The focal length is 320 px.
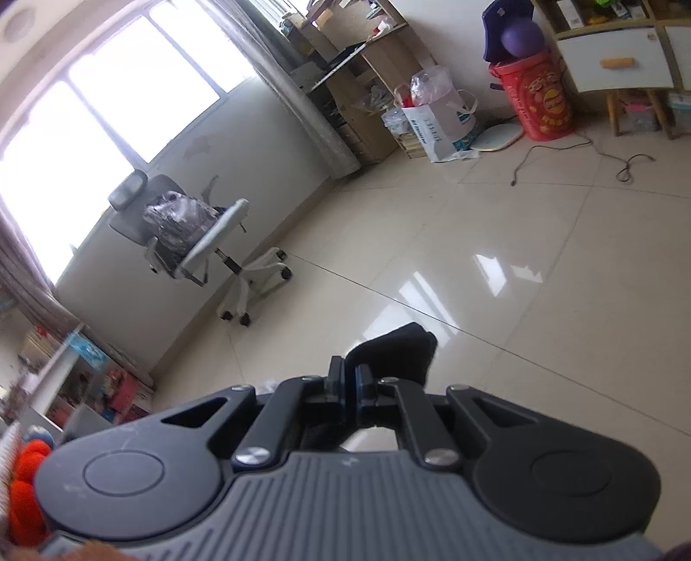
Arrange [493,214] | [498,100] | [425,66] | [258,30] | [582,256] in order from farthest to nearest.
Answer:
[258,30] > [425,66] > [498,100] > [493,214] > [582,256]

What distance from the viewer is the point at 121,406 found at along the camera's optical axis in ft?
5.218

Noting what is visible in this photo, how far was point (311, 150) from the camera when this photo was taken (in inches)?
85.09

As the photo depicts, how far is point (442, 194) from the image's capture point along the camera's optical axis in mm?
1234

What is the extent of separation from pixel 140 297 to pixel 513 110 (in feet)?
8.014

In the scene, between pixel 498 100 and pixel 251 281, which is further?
pixel 251 281

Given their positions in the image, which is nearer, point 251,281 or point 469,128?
point 469,128

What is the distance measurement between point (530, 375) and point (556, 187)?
2.068 feet

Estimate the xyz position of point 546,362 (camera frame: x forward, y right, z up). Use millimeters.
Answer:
(530, 389, -146)

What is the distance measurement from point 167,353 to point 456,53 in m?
2.536

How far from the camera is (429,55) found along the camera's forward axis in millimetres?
1290

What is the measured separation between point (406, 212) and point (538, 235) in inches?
26.06

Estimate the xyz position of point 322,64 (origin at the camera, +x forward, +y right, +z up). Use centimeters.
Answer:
(184.1, -16.8, 154.7)

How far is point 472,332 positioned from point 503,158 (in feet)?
2.697

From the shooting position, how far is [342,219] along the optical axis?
1743 mm

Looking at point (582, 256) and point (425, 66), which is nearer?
point (582, 256)

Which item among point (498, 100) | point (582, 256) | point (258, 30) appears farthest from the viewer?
point (258, 30)

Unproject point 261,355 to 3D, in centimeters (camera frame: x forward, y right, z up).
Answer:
(128.7, -35.3, -27.9)

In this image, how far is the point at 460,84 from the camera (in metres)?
1.277

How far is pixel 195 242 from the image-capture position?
1.456 metres

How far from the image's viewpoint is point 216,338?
1.737 m

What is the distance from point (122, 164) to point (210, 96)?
0.760 meters

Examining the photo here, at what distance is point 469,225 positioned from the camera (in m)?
0.991
